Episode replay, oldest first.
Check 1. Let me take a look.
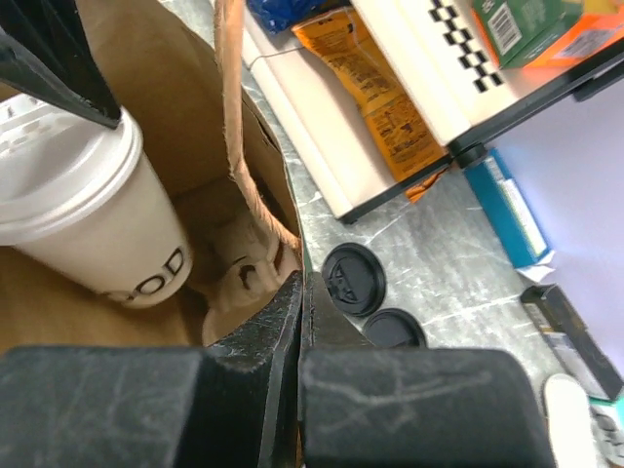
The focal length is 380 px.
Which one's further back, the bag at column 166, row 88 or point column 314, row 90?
point column 314, row 90
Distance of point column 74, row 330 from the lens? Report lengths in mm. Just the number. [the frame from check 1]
224
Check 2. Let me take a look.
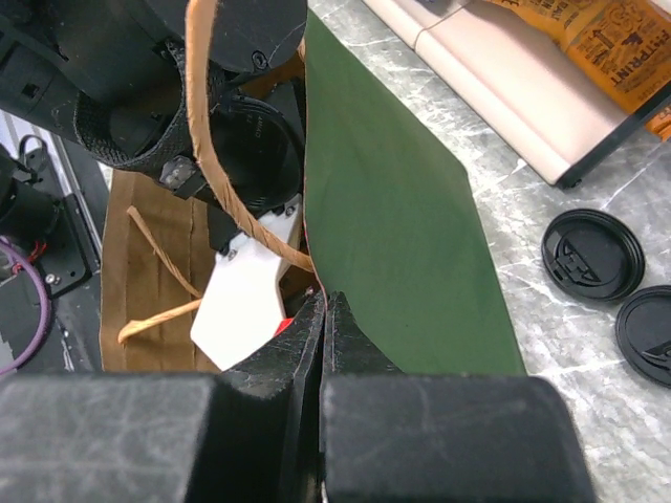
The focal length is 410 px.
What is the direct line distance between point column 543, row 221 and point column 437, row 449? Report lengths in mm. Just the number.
434
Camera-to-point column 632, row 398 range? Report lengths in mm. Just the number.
355
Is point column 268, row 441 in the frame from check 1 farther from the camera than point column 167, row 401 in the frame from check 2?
yes
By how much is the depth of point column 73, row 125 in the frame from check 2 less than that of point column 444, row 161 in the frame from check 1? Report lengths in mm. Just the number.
298
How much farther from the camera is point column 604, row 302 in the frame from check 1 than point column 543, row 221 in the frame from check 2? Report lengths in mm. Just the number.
139
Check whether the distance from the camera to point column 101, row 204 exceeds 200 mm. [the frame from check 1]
no
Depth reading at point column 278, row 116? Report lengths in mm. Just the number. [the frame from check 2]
192
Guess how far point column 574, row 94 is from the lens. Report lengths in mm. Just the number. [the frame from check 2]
425
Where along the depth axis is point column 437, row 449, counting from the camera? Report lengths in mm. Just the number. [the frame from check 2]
30
